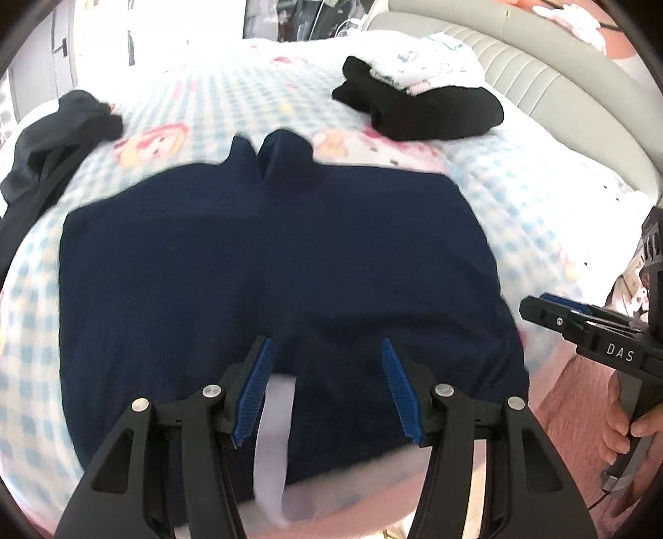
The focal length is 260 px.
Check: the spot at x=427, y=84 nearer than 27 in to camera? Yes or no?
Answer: yes
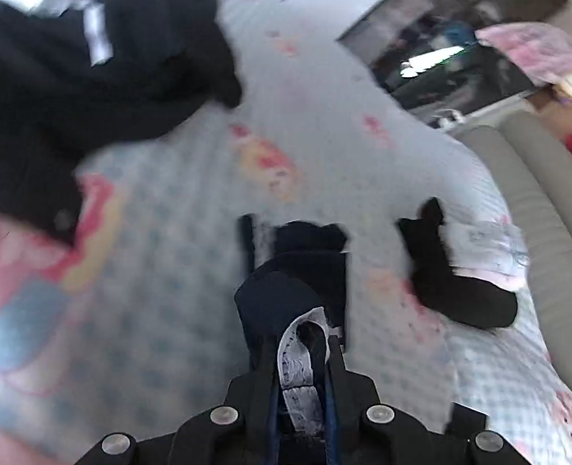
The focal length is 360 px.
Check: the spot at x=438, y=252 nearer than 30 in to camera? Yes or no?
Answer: yes
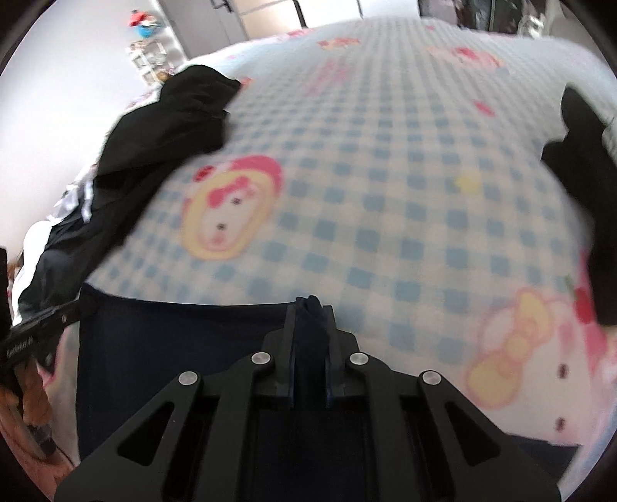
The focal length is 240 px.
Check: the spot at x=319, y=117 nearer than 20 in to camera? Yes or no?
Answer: yes
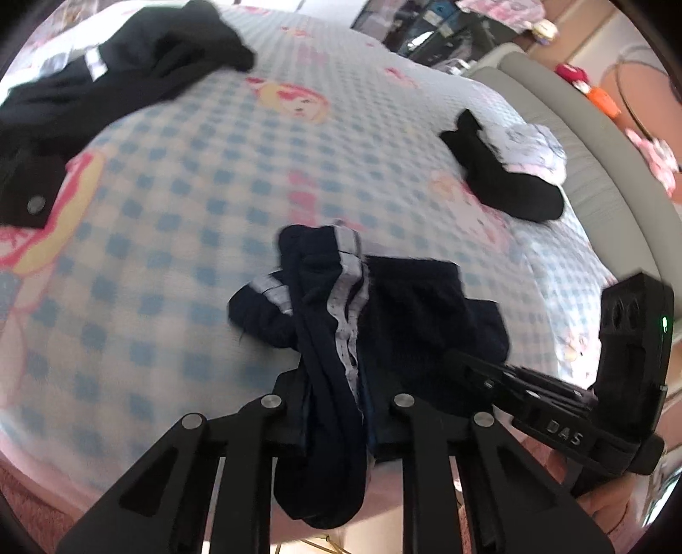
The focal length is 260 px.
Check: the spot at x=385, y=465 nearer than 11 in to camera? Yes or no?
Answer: yes
